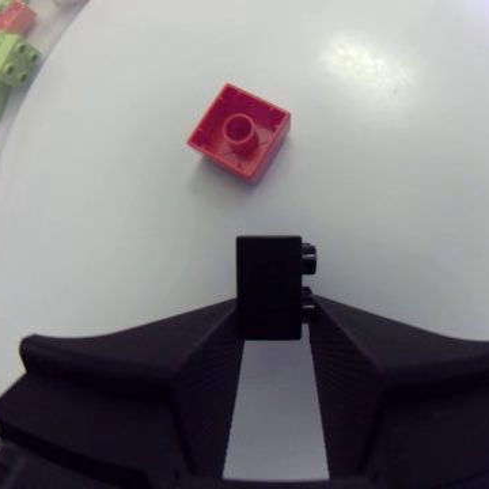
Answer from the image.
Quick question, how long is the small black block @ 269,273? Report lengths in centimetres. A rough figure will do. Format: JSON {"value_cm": 3}
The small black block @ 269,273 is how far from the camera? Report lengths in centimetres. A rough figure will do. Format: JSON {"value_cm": 9}
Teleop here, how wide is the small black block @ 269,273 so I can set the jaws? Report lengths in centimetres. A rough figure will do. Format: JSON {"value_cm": 2}
